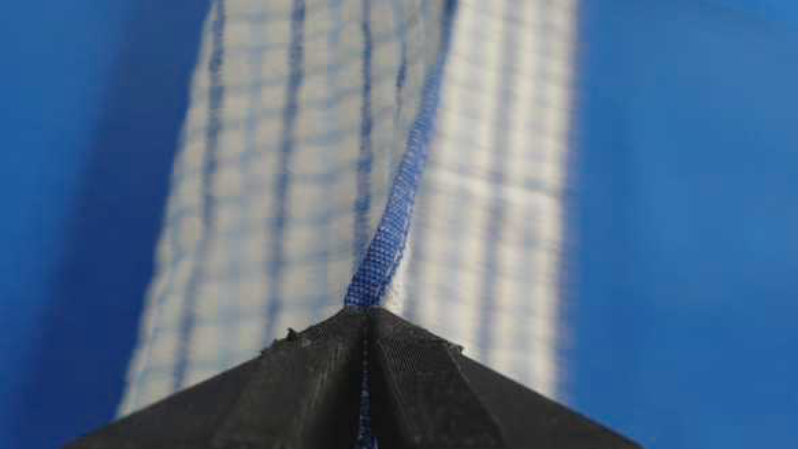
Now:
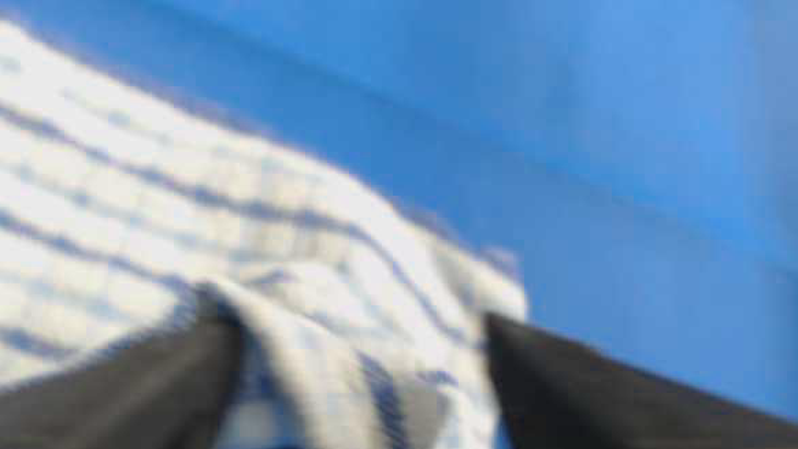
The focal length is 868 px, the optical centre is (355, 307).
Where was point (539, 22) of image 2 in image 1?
out of view
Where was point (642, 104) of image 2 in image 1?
out of view
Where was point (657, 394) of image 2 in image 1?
on the gripper
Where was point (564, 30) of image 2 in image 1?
out of view
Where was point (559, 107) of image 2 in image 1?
out of view
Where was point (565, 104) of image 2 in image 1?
out of view
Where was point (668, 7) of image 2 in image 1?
out of view
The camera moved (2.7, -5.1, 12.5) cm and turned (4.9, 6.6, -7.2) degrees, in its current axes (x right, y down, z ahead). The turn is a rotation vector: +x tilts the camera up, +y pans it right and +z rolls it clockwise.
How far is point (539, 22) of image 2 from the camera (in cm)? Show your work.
Same point in image 1: out of view, so can't triangulate
Estimated depth ≈ 32.0 cm
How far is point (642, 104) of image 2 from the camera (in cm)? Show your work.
Same point in image 1: out of view, so can't triangulate
Estimated depth ≈ 32.0 cm
